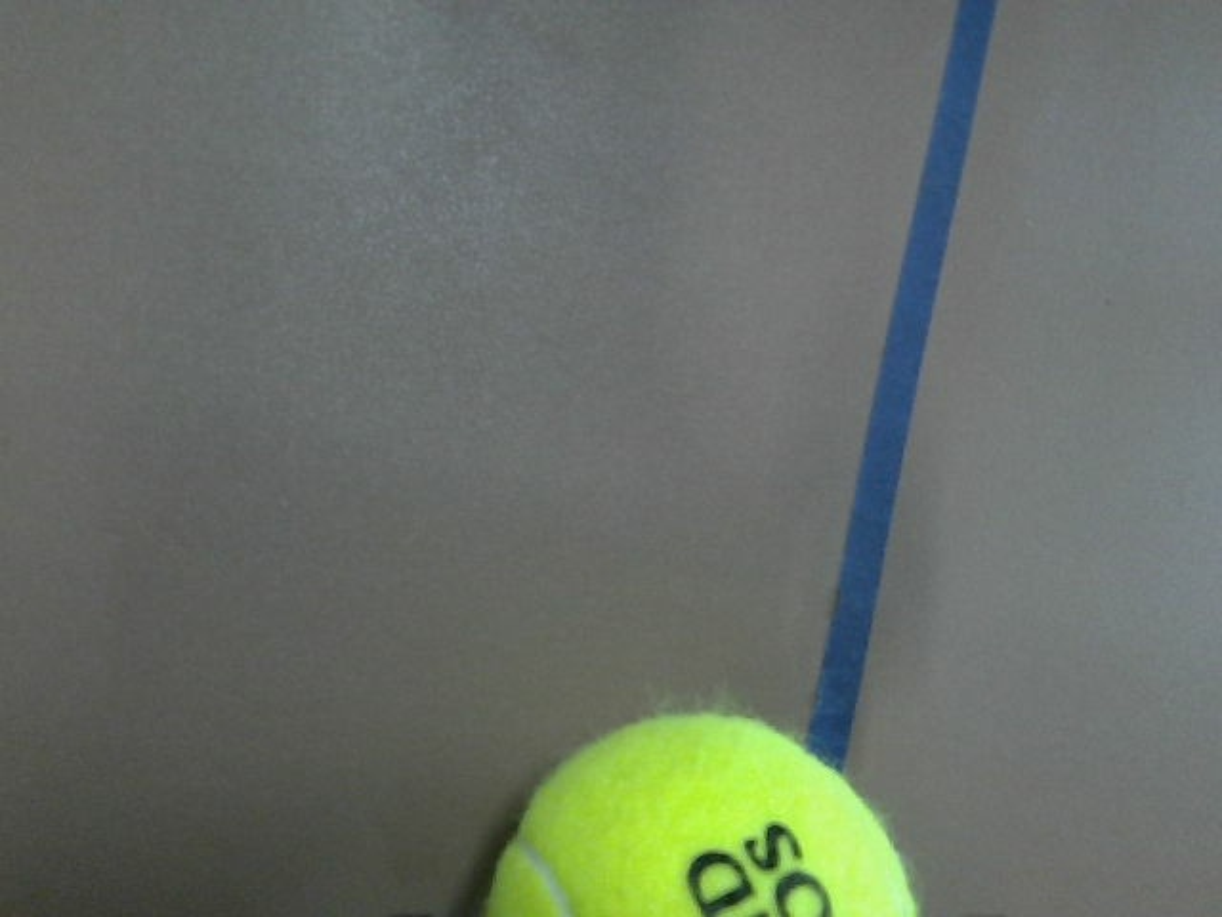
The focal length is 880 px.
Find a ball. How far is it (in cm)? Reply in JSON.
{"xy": [694, 812], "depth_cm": 12.3}
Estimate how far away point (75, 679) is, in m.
0.147
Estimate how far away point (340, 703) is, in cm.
15.9
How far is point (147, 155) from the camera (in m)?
0.154
